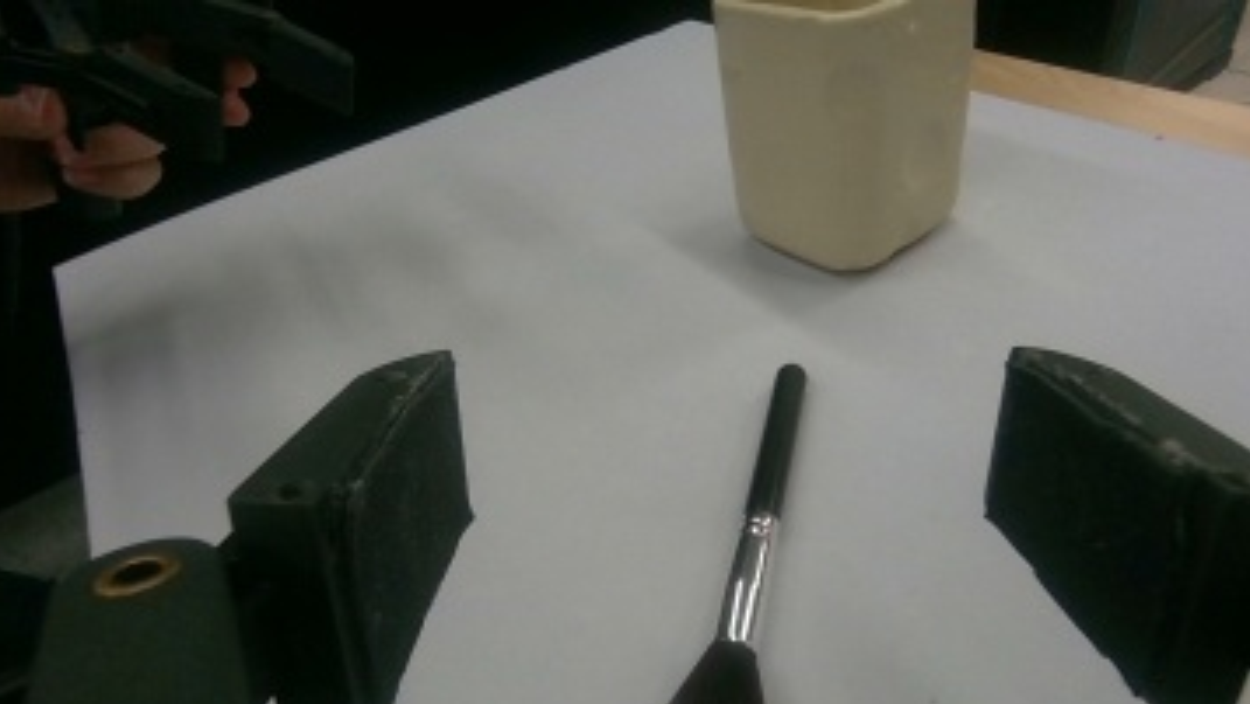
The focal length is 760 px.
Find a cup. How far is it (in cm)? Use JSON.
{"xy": [842, 68], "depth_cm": 26.8}
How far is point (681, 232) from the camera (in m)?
0.38
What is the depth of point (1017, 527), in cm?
9.9
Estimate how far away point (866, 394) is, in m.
0.27
